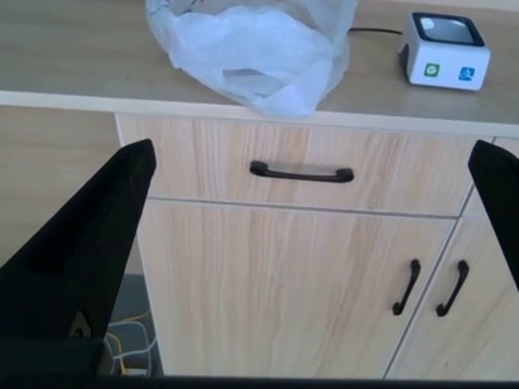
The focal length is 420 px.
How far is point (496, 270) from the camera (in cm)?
65.2
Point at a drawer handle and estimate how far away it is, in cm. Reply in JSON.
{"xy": [258, 168], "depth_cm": 51.6}
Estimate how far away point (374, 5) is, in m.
0.832
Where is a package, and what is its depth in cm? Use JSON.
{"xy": [280, 47], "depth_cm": 43.0}
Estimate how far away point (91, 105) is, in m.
0.468
